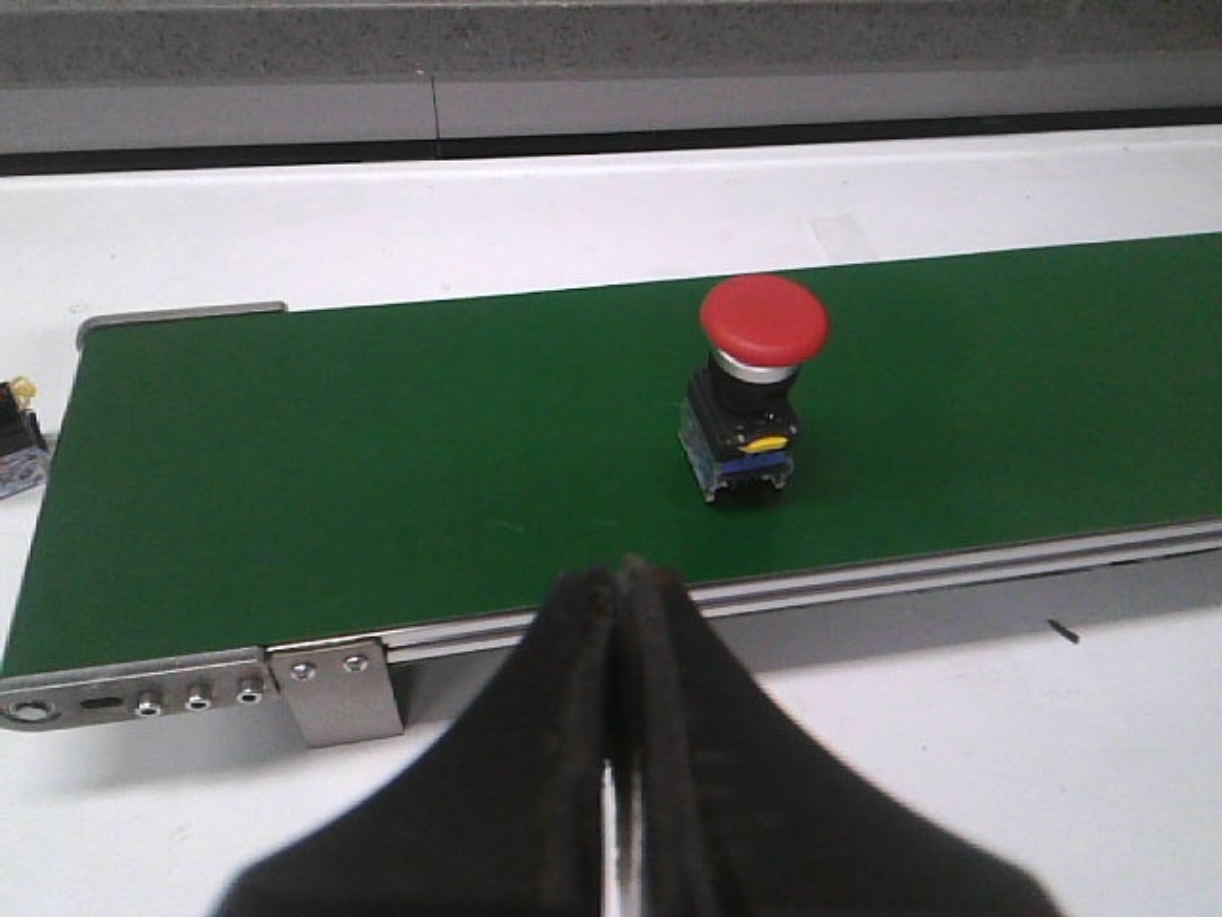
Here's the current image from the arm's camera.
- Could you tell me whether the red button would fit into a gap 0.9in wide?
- No.
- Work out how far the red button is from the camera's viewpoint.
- 10.8in or so.
